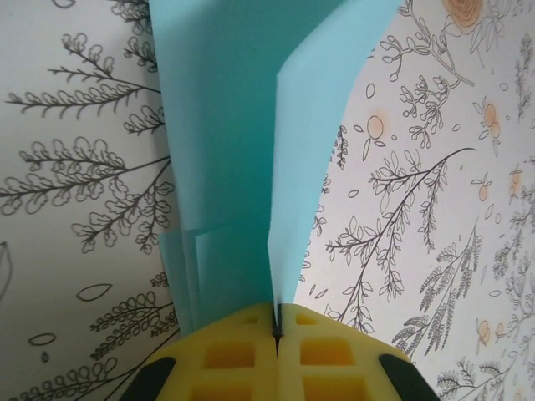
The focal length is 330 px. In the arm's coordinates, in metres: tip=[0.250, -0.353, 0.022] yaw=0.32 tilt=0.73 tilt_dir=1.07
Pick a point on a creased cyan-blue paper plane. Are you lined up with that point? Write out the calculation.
Creased cyan-blue paper plane: pixel (259, 74)
Spot straight below the gripper: (264, 313)
Error right in the image ~ -0.007 m
Error up in the image ~ 0.069 m
Image right, in the arm's axes = (cos(yaw), sin(yaw)) = (cos(0.32), sin(0.32)) = (0.949, 0.315)
Image up, in the arm's axes = (-sin(yaw), cos(yaw)) = (-0.315, 0.949)
Move = error right * image right + error up * image up = -0.007 * (0.949, 0.315) + 0.069 * (-0.315, 0.949) = (-0.028, 0.063) m
New position = tip + move = (0.250, -0.353) + (-0.028, 0.063) = (0.222, -0.290) m
Length of the move = sqrt((-0.028)**2 + 0.063**2) = 0.069 m
Lined up (within 0.02 m)? 0.069 >= 0.02, so no
